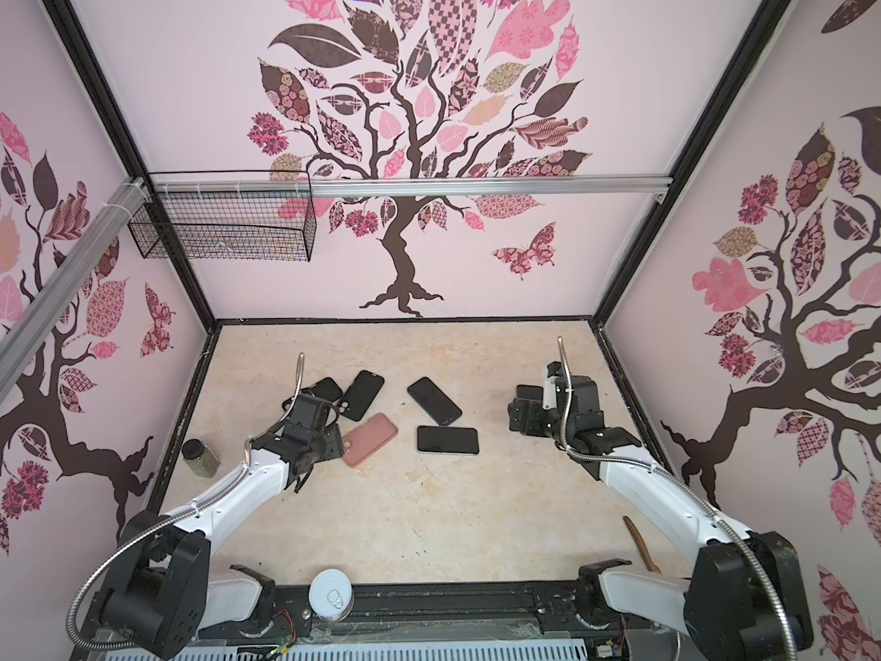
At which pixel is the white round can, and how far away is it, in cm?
(331, 594), 72.2 cm
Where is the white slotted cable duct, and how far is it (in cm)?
(571, 653), 71.8 cm
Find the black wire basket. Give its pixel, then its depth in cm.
(271, 226), 82.1 cm
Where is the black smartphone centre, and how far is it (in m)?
(424, 391), 1.082 m
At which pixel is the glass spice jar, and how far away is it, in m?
(195, 453), 0.858 m
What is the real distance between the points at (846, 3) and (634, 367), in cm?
77.3
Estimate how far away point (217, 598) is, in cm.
54.3
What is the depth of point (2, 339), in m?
0.594
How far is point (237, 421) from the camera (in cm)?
102.2
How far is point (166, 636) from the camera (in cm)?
41.5
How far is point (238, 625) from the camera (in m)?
0.685
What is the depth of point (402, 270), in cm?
116.0
